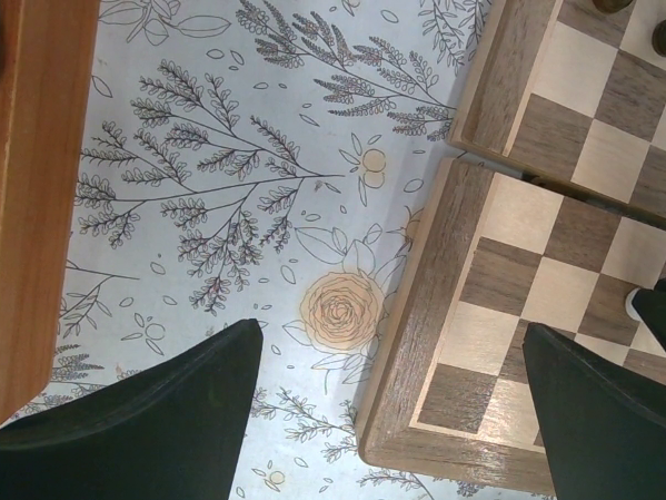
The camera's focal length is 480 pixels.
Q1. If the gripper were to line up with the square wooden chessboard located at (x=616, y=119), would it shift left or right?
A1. right

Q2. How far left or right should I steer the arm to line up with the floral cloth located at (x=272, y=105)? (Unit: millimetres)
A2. left 53 millimetres

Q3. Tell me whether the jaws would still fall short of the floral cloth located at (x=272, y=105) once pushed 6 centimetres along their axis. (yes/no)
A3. yes

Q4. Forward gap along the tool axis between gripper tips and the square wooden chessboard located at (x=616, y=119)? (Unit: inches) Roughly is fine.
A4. 4 inches

